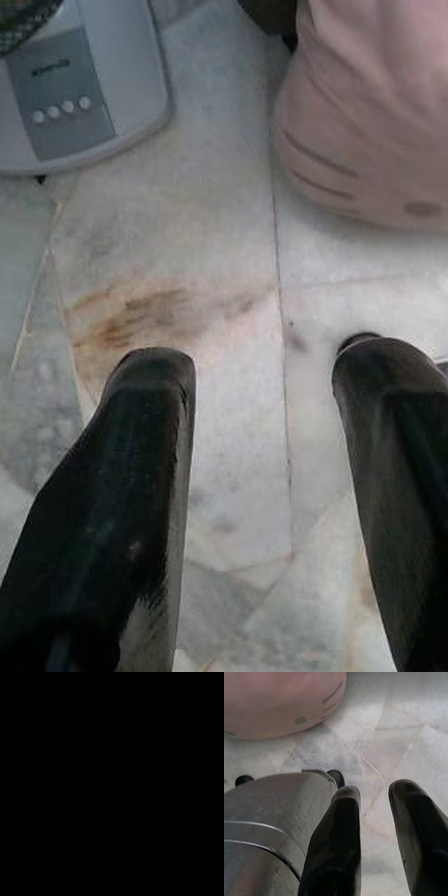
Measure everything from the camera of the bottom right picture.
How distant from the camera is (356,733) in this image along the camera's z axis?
60.4 centimetres

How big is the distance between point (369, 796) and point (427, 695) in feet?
1.20

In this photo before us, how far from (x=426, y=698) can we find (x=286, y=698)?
445mm

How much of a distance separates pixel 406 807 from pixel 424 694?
64.0 cm

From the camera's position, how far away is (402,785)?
8.9 centimetres

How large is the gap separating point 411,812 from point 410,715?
0.61 metres

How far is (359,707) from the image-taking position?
0.60m

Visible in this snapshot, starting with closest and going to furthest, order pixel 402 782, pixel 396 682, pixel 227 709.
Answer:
pixel 402 782 < pixel 227 709 < pixel 396 682

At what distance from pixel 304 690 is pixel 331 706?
12.4 centimetres

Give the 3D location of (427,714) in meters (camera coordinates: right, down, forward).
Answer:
(0.288, -0.219, 0.590)

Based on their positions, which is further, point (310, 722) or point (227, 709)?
point (310, 722)

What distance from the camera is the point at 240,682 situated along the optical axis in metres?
0.33

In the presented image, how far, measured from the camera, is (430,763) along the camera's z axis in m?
0.60

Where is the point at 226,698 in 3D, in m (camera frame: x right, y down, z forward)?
(-0.195, -0.154, 0.350)

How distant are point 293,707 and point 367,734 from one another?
0.27 meters

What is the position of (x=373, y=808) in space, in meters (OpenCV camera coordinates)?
(0.124, 0.080, 0.631)

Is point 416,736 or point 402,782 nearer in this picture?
point 402,782

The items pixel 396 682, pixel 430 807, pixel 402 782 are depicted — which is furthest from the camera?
pixel 396 682

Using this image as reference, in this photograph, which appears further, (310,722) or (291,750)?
(291,750)

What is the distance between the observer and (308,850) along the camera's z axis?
2.43 inches

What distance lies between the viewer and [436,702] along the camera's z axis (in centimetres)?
58.5

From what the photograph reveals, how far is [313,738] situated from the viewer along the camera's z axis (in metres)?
0.61

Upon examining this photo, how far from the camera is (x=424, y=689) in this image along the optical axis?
0.58 metres
